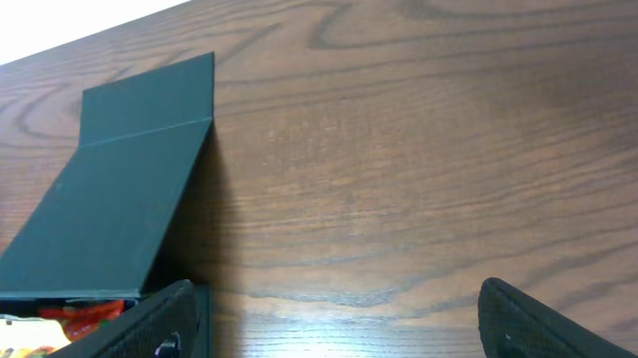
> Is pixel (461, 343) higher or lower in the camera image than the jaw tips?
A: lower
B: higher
A: lower
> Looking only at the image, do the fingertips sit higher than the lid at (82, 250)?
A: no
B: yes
A: no
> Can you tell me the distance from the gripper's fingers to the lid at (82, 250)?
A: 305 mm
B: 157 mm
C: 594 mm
A: 305 mm
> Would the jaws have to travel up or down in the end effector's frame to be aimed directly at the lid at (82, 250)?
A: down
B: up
A: down
